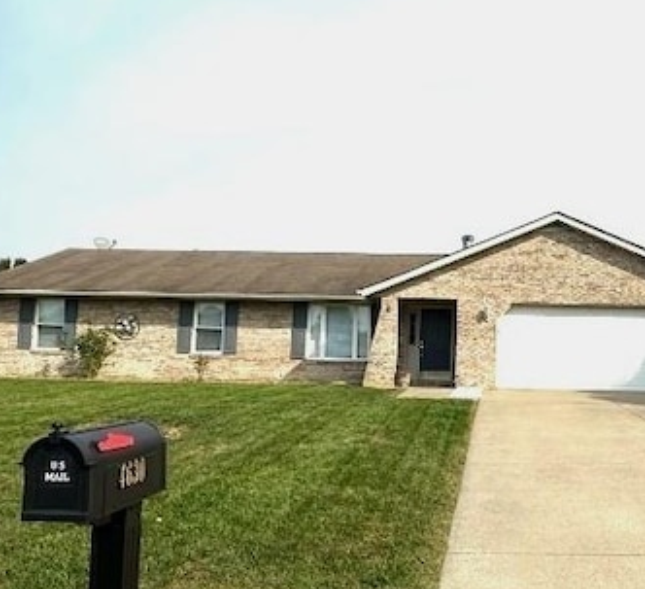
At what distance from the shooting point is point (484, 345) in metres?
18.8

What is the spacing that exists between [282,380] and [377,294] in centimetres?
373

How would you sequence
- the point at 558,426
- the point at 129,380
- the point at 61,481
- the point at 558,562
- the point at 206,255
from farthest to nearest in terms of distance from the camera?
the point at 206,255
the point at 129,380
the point at 558,426
the point at 558,562
the point at 61,481

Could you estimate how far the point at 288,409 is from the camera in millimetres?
12901

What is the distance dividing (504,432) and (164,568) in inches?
290

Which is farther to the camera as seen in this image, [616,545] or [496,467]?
[496,467]

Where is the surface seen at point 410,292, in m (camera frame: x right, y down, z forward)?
(2.40, -0.02, 19.59)

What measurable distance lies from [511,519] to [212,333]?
646 inches

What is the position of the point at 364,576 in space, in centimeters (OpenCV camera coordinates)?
(27, 184, 457)

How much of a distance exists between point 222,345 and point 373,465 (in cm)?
1398

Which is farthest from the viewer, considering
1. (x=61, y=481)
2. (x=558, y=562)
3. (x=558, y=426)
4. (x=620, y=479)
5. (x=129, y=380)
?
(x=129, y=380)

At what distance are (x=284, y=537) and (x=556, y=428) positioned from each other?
7.16 metres

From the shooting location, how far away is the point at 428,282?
1954cm

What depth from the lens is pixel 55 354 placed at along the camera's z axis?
887 inches

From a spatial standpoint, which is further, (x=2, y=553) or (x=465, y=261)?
(x=465, y=261)

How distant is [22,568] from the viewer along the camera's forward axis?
4.91m

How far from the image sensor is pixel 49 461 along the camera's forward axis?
2232 mm

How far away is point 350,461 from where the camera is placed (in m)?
8.23

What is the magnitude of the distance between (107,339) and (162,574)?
18.1m

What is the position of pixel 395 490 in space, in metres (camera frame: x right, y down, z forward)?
(0.71, 1.91, 6.88)

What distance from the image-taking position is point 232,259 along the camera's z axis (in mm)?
25874

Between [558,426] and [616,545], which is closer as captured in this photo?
[616,545]

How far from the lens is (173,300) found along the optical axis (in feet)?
72.3
